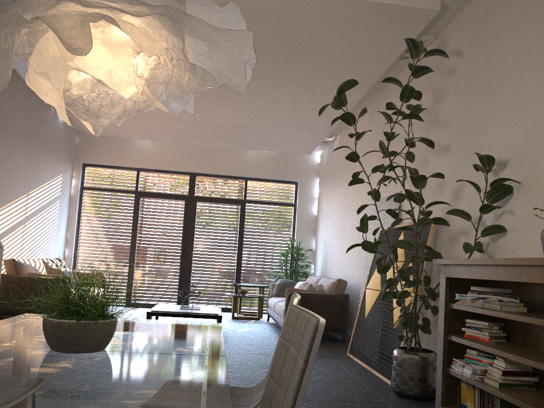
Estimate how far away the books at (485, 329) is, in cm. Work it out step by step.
Edge pixels: (462, 327), (503, 330)
True size ≈ 29.8 cm
Size in pixels = √((503 − 462)² + (330 − 327)²) = 41 px
Focal length ≈ 470 px
Depth = focal length × true size ÷ size in pixels = 470 × 29.8 ÷ 41 = 341.6 cm
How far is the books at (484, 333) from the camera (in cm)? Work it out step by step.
Edge pixels: (461, 330), (507, 334)
True size ≈ 32.4 cm
Size in pixels = √((507 − 461)² + (334 − 330)²) = 46 px
Depth = focal length × true size ÷ size in pixels = 470 × 32.4 ÷ 46 = 331.0 cm
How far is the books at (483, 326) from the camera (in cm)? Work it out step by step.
Edge pixels: (465, 324), (503, 328)
True size ≈ 27.5 cm
Size in pixels = √((503 − 465)² + (328 − 324)²) = 38 px
Depth = focal length × true size ÷ size in pixels = 470 × 27.5 ÷ 38 = 340.1 cm
